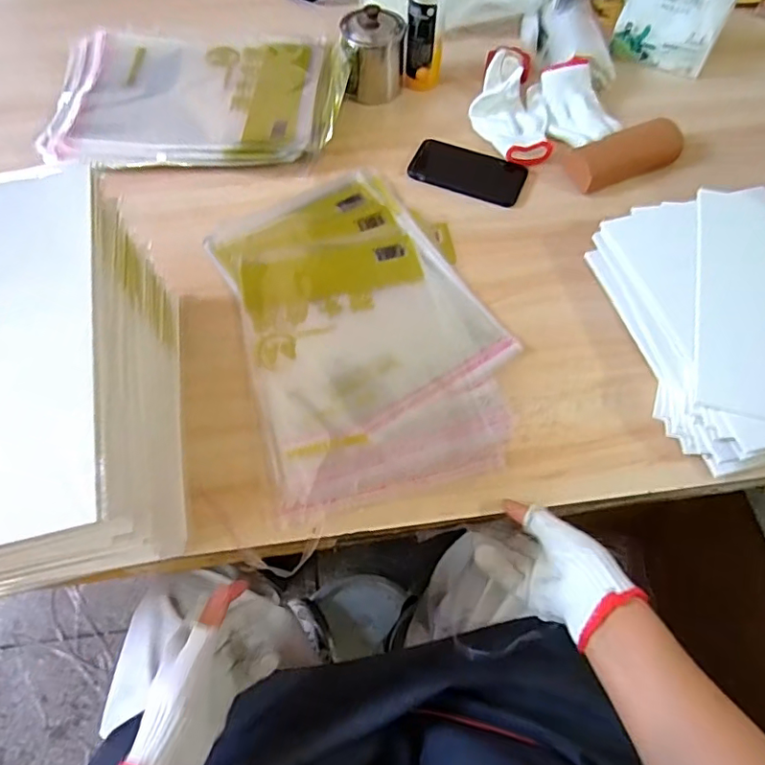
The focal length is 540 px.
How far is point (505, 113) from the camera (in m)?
0.744
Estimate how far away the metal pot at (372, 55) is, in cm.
77.3
